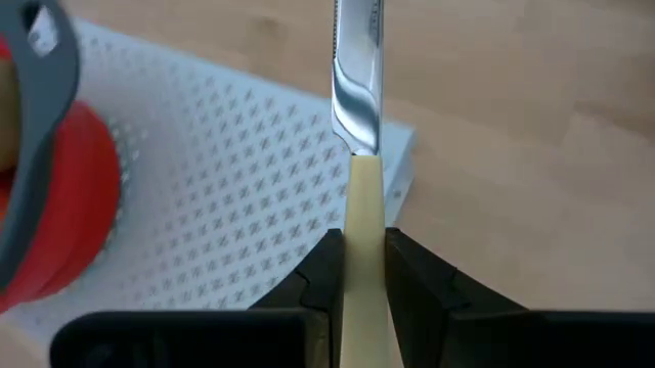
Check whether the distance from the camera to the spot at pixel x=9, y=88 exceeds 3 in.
yes
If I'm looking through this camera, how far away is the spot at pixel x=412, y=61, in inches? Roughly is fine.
approximately 13 in
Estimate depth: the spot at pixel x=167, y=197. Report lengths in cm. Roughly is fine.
approximately 22 cm
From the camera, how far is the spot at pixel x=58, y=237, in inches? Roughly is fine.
approximately 7 in
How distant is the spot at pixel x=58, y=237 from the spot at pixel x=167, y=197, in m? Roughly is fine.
approximately 0.06 m
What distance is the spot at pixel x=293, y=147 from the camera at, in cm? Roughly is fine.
approximately 20 cm
